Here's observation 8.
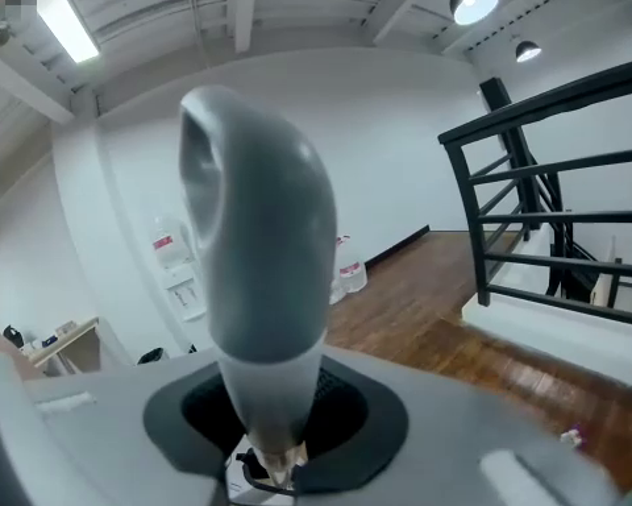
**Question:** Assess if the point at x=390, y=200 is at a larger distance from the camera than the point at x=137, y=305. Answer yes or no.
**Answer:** Yes.

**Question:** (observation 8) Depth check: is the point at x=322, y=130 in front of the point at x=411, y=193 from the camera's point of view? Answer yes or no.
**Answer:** Yes.

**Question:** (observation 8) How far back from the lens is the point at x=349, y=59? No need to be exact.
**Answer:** 2.0 m.

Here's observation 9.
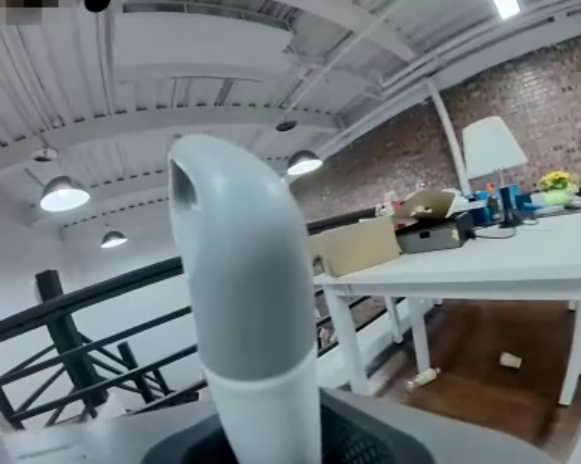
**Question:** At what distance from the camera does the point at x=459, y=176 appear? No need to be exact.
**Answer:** 2.7 m.

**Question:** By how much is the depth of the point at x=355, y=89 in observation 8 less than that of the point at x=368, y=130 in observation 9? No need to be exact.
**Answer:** 1.9 m.

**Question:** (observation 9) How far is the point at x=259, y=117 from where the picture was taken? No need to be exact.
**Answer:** 3.4 m.

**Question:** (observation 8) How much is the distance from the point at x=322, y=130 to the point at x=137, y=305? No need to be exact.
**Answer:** 2.6 m.

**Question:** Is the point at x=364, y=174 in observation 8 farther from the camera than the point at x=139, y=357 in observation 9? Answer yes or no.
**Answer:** No.

